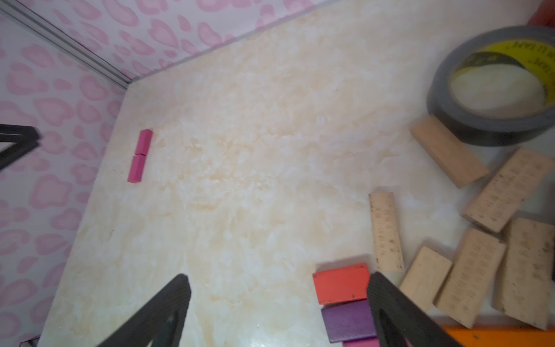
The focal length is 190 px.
**Work out how the tool tip must move in its own frame to touch the grey tape roll located at column 493, row 89.**
Should be 0.23 m right, 0.07 m up and 0.16 m forward.

**How far is the wooden block located at column 448, row 150 laterally from where the fingertips are?**
Just about 0.18 m right.

**Is 0.3 m more than the distance from the fingertips to the red block located at column 341, row 284?**
Yes

**After a 0.08 m push forward along its pointing axis, is the end effector still shy of the wooden block located at column 448, row 150?**
Yes

